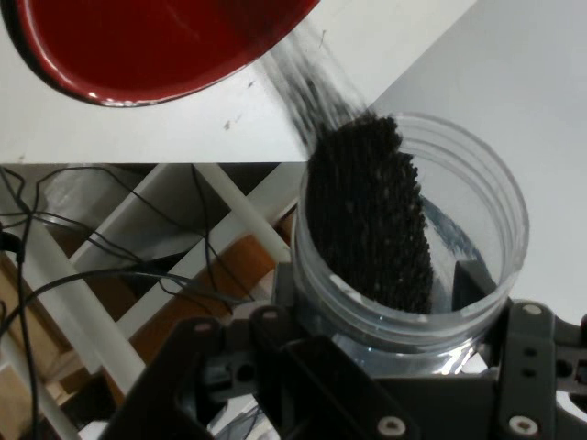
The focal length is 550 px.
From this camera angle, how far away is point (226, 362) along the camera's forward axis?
5.42 inches

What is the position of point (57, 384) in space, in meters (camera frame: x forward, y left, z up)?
(1.635, 0.692, -0.484)

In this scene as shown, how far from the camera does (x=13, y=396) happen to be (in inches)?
67.79

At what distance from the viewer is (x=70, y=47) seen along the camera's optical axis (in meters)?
0.184

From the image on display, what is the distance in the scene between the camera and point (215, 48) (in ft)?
0.794

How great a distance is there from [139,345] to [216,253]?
28.5cm

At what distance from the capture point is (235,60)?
0.246 m

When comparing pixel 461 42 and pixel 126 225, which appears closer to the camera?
pixel 461 42

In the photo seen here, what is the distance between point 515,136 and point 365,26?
0.473 metres

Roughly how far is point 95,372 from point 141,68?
4.463ft

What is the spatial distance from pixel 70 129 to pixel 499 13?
739 mm

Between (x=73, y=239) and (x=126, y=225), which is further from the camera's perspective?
(x=73, y=239)

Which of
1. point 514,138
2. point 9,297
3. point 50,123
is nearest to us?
point 50,123

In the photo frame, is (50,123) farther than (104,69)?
Yes

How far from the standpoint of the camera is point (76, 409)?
5.298ft

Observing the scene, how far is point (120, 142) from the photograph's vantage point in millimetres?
357

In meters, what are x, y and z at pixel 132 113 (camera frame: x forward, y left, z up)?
(0.340, 0.099, 0.065)

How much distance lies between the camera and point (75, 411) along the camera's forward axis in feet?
5.300

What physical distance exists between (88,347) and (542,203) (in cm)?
108.7

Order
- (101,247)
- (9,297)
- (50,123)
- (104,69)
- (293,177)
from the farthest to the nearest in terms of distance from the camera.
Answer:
(9,297)
(101,247)
(293,177)
(50,123)
(104,69)

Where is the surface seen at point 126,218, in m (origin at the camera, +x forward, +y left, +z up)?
(1.305, 0.394, 0.001)

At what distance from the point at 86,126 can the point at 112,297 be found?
1.462 m

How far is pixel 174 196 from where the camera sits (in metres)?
1.379
